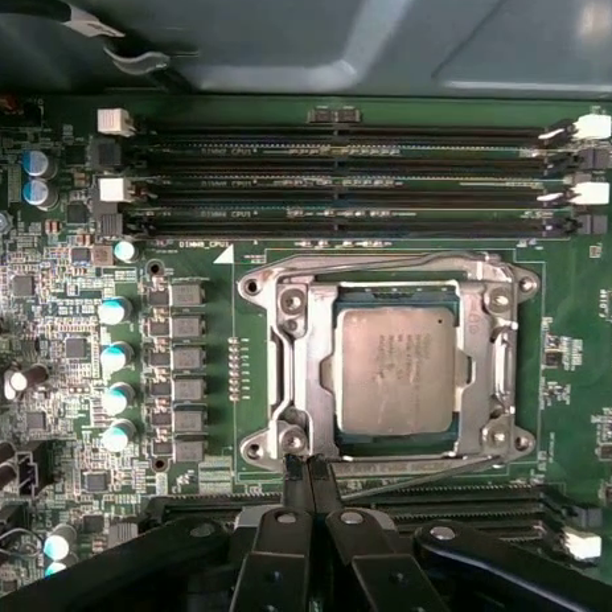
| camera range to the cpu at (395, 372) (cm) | 17.5 |
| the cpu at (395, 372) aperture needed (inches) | 1.6 |
